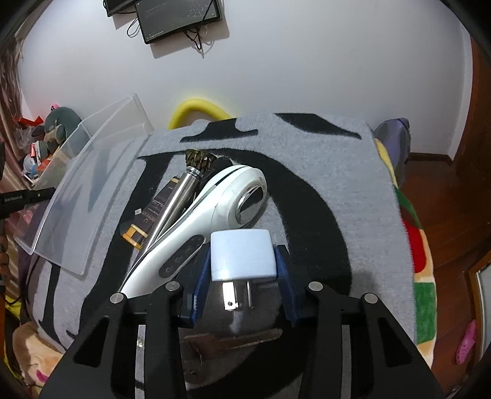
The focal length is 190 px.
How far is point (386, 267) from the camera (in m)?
0.104
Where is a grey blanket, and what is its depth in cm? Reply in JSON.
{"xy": [322, 190], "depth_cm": 15.4}
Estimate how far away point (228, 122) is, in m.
0.243
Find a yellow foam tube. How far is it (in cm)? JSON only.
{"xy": [196, 104], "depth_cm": 91.5}
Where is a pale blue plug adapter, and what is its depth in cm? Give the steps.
Pixel: (242, 255)
Opposite edges: (211, 271), (276, 267)
Size in the image = sqrt((276 - 211)**2 + (271 - 267)**2) = 65 px
True size ~ 3.6 cm
Distance = focal length * true size / size in the image = 190 * 3.6 / 65 = 10.5 cm
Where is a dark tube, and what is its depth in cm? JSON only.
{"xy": [153, 215], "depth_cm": 15.2}
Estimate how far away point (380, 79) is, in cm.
69.3
